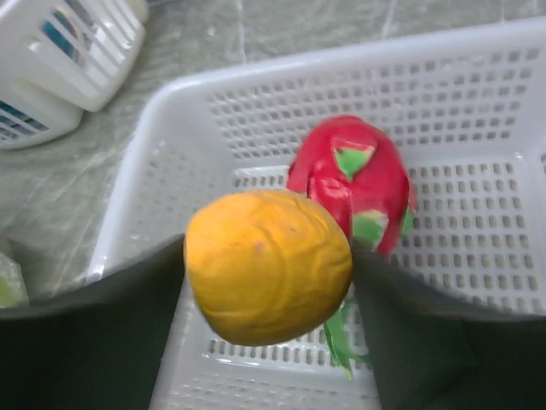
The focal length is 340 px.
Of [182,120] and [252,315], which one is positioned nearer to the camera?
[252,315]

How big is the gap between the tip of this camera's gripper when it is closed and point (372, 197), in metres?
0.09

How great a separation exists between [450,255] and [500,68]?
141 mm

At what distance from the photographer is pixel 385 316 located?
0.10 meters

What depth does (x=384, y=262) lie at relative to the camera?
111 millimetres

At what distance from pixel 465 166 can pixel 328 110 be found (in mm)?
131

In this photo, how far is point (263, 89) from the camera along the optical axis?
269mm

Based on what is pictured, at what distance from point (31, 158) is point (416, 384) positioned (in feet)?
1.90

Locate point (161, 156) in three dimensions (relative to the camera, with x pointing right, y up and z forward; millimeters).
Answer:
(-100, 40, 285)

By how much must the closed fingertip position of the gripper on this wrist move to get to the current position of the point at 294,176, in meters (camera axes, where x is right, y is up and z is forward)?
(0.016, 0.038, 0.092)

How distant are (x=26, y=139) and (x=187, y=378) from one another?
1.332 feet

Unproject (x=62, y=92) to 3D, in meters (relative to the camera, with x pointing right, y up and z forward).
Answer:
(-0.272, 0.139, 0.416)

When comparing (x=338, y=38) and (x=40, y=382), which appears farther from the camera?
(x=338, y=38)

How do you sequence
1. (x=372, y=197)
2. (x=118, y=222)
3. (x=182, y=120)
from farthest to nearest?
(x=182, y=120) > (x=118, y=222) > (x=372, y=197)

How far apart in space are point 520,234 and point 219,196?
26.6cm

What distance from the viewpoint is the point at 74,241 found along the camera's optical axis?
1.299 feet

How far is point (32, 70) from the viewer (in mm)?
375

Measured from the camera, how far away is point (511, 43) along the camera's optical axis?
21.1cm

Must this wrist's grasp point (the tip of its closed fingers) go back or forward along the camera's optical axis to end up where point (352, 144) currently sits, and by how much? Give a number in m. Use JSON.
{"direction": "forward", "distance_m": 0.071}

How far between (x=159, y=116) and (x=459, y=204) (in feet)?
0.87

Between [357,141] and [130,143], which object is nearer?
[357,141]

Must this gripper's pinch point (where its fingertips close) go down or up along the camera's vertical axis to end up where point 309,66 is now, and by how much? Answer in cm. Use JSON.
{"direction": "up", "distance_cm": 11.9}

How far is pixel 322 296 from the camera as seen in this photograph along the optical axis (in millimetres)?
117

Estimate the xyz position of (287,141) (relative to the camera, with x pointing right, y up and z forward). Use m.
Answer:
(0.007, 0.058, 0.313)

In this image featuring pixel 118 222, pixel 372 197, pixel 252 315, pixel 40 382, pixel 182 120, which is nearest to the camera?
pixel 40 382

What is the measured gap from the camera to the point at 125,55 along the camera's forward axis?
46.0 cm

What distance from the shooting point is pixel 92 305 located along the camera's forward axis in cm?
7.6
